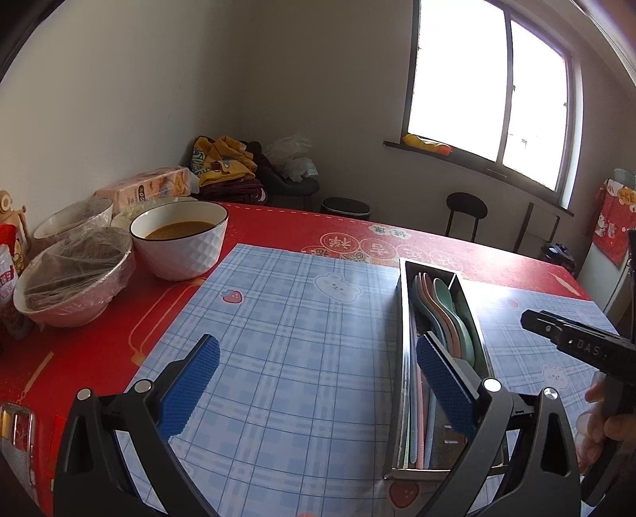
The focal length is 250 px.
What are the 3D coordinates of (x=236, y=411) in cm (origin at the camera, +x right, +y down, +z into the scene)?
(-6.3, 11.7, 16.3)

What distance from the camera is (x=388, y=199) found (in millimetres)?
1205

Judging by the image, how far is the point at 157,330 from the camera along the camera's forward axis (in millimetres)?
218

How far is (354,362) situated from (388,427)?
0.244 feet

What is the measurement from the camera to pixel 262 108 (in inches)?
41.11

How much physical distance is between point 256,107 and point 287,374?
4.144ft

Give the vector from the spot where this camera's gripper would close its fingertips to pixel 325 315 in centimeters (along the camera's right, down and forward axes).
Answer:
(1.1, 2.3, 14.7)

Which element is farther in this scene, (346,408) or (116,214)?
(116,214)

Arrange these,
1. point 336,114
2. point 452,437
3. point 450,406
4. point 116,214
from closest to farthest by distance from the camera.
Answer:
point 450,406 < point 452,437 < point 116,214 < point 336,114

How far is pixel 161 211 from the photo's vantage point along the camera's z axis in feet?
1.09

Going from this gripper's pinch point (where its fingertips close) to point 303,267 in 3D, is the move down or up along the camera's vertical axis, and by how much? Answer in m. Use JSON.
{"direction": "up", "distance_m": 0.030}

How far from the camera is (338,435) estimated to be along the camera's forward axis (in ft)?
0.51

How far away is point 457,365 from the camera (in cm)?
7.5

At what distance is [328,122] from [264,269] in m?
1.01

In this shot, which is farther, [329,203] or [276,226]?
[329,203]

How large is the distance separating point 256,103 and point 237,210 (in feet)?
2.83

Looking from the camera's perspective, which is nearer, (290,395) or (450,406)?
(450,406)

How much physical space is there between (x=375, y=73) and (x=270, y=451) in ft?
4.46

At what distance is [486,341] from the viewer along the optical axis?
25.2 cm

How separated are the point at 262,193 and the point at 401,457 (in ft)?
2.70

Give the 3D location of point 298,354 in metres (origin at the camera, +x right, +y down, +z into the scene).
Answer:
(-0.017, 0.086, 0.224)

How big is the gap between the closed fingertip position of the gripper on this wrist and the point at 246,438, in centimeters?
10.8

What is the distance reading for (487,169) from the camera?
104.5 centimetres

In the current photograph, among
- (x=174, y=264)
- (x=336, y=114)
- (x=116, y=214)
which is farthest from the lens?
(x=336, y=114)

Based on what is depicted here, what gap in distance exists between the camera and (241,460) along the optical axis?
0.418 feet

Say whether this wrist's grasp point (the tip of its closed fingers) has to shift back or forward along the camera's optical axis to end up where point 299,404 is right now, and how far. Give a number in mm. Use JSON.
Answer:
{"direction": "forward", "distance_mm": 47}

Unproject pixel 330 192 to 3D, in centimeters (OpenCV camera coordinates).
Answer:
(7.4, -37.0, 122.2)
